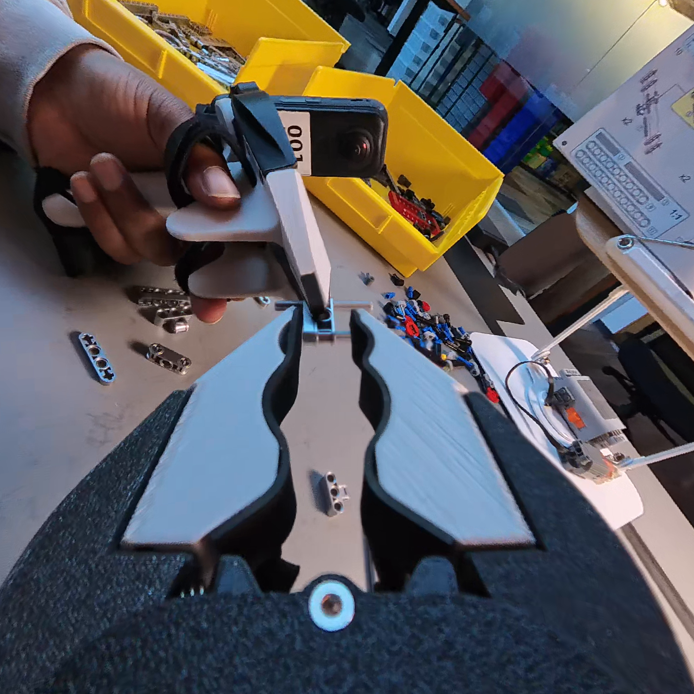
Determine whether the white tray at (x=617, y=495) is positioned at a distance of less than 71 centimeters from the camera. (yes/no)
Yes
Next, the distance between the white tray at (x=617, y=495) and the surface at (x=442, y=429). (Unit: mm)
440 millimeters
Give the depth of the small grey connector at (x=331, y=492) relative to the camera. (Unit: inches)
8.8 inches
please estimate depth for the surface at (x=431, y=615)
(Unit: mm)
51 millimeters
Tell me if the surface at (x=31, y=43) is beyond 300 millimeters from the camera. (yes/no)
No
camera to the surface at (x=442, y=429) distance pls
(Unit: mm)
86 millimeters
